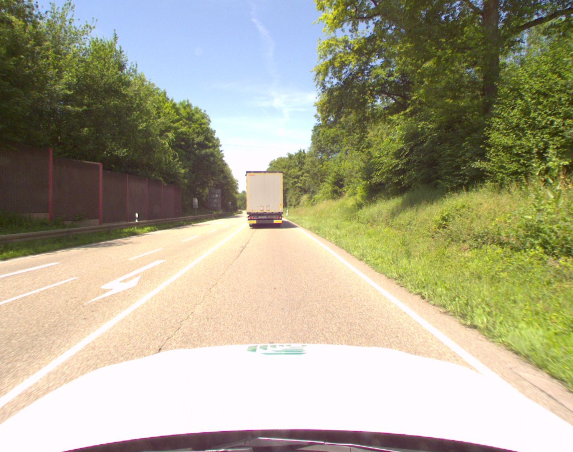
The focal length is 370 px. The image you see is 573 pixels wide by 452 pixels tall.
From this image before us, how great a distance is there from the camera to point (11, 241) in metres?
13.1

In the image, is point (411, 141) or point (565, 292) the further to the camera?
point (411, 141)

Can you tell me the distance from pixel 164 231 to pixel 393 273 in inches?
810

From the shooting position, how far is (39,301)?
611 cm

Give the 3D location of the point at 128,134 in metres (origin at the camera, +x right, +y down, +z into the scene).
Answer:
(-12.10, -6.85, 27.48)

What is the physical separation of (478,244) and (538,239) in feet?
4.26

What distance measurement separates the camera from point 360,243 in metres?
13.3

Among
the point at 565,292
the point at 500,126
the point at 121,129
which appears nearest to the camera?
the point at 565,292

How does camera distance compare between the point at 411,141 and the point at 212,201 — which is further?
the point at 212,201

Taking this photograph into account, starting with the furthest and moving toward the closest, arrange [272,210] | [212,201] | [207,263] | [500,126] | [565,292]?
[212,201] → [272,210] → [500,126] → [207,263] → [565,292]

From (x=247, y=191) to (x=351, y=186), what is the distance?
41.3 feet

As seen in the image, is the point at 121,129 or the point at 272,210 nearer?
the point at 272,210

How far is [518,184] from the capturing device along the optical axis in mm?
10452

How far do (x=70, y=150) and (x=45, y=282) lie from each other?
18.4m

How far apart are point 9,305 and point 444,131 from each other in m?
15.1

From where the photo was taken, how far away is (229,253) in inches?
471

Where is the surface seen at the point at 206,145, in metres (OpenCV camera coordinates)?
(-12.23, -11.99, 55.24)

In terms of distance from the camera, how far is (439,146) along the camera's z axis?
16668mm

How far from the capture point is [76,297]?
252 inches

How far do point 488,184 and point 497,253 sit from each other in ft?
13.8

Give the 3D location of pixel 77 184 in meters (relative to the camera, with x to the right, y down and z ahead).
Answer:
(-12.31, -2.41, 21.23)

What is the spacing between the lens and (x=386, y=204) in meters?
19.0

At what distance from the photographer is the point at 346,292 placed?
21.6ft
